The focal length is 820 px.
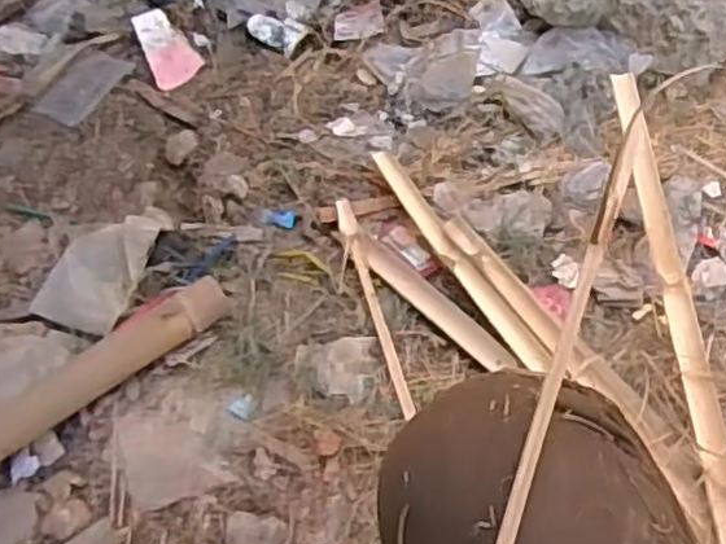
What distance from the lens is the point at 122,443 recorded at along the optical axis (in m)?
0.920

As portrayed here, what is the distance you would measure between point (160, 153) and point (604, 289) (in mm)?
618

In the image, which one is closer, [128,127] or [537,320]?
[537,320]

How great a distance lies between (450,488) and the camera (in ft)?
1.208

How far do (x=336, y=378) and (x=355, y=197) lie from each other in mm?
247

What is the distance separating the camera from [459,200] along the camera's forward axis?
1.001 m

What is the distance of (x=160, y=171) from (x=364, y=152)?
0.886ft

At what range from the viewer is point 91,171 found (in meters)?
1.169

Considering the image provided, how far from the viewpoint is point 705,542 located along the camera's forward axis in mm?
708

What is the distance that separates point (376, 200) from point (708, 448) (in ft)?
1.629

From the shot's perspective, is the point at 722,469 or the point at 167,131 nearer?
the point at 722,469

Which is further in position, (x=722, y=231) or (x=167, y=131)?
(x=167, y=131)

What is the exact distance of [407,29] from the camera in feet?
3.883

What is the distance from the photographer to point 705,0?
0.954 meters

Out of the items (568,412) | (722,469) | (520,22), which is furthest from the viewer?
(520,22)

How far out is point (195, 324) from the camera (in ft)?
3.104

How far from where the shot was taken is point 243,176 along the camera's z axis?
1065mm

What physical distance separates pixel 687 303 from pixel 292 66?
2.195 feet

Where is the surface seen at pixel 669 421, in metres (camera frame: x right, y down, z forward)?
(0.305, 0.150, 0.787)

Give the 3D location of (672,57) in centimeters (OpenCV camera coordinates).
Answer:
(41.1, -28.7, 102.9)

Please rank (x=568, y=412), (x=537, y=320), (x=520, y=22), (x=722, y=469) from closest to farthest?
(x=568, y=412), (x=722, y=469), (x=537, y=320), (x=520, y=22)

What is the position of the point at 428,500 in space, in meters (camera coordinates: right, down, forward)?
(0.031, 0.101, 0.375)

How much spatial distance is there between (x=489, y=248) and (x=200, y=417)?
0.349 meters
